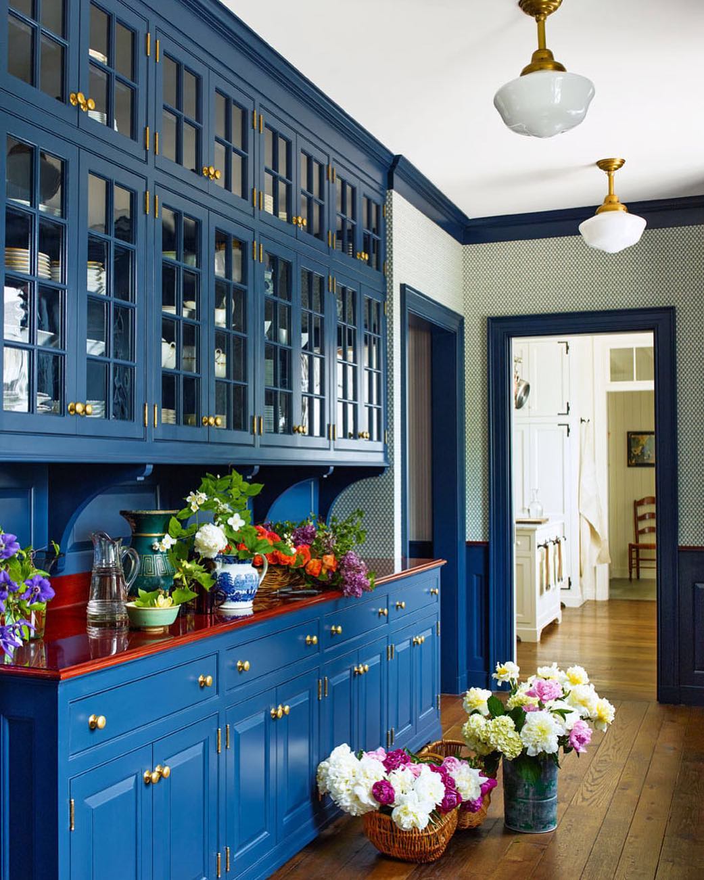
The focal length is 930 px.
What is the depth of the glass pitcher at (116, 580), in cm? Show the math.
Edges: (105, 532), (97, 628)
Actual size ≈ 26.4 cm
Size in pixels = √((105 - 97)² + (628 - 532)²) = 96 px
Depth = focal length × actual size / size in pixels = 930 × 26.4 / 96 = 255.8 cm
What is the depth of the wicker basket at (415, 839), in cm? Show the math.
Edges: (363, 830), (456, 827)
Actual size ≈ 31.7 cm
Size in pixels = √((456 - 363)² + (830 - 827)²) = 93 px
Depth = focal length × actual size / size in pixels = 930 × 31.7 / 93 = 317.0 cm
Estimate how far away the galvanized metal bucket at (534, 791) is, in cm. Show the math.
Edges: (530, 758), (530, 834)
Actual size ≈ 28.3 cm
Size in pixels = 834 - 758 = 76 px
Depth = focal length × actual size / size in pixels = 930 × 28.3 / 76 = 346.3 cm
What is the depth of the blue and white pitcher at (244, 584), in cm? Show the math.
Edges: (229, 557), (229, 618)
Actual size ≈ 19.6 cm
Size in pixels = 618 - 557 = 61 px
Depth = focal length × actual size / size in pixels = 930 × 19.6 / 61 = 298.8 cm
